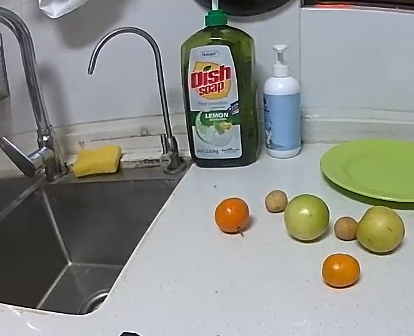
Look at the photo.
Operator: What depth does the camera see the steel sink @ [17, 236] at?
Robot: 65.8 centimeters
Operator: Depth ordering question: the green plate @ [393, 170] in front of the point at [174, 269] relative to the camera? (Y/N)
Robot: N
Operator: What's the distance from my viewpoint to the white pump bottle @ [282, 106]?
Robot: 58.8 centimeters
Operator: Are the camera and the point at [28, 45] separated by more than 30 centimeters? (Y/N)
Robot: Y
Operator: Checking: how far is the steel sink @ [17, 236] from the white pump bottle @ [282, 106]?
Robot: 53.9 centimeters
